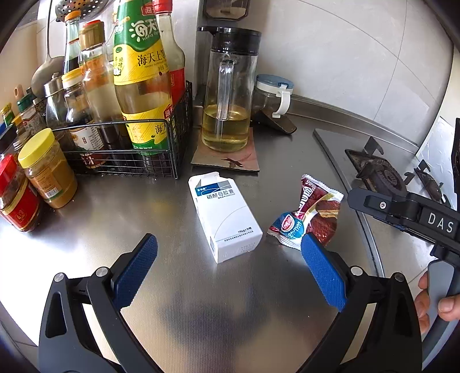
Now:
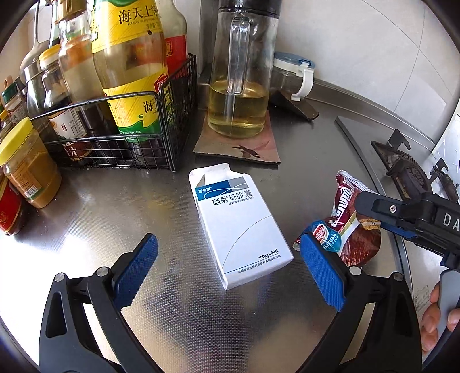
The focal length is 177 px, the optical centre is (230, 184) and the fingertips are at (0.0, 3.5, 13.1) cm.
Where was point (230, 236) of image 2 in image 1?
[219, 219]
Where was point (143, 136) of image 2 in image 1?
[154, 151]
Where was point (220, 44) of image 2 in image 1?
[212, 75]
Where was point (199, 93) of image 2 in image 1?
[194, 113]
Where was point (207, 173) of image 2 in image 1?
[202, 178]
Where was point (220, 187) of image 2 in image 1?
[212, 187]
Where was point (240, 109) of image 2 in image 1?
[227, 129]
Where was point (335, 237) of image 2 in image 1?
[299, 223]
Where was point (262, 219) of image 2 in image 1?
[240, 208]
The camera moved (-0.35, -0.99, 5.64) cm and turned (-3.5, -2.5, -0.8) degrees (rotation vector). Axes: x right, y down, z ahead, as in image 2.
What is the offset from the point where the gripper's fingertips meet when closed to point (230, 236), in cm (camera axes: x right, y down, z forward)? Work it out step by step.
Same point in image 1: (219, 219)
Lens distortion: small
Corrected for the turn = (219, 219) rotated by (3.5, 2.5, 0.8) degrees = (226, 208)
Shift in y = 208 - 236 = -28 px
Pixels from centre = 208 - 184 = 24 px
Depth = (focal length * move down - pixels from centre * move ahead) / shift = (177 * (-0.99) - 24 * 5.64) / (-28) = (-175.23 - 135.36) / (-28) = -310.59 / (-28) = 11.1 cm
Right of the camera = (x - centre x) * depth / focal length = (230 - 230) * 11.1 / 177 = 0.0 cm
Down from the camera = (y - centre y) * depth / focal length = (236 - 184) * 11.1 / 177 = 3.3 cm
From the fingertips = (right, down, depth) - fingertips = (0.0, 3.3, 11.1) - (0.0, 3.5, 13.1) = (0.0, -0.2, -2.0) cm
Is that point where the fingertips would close? yes
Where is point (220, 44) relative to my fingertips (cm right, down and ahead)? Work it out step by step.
Same point in image 1: (212, 75)
Lens distortion: too large to triangulate
Depth ~ 14.1 cm
Right of the camera ~ -1.0 cm
Down from the camera ~ -14.6 cm
From the fingertips = (right, down, depth) - fingertips = (-1.0, -14.6, 14.1) - (0.0, 3.5, 13.1) = (-1.0, -18.1, 1.0) cm
Is that point where the fingertips would close? no
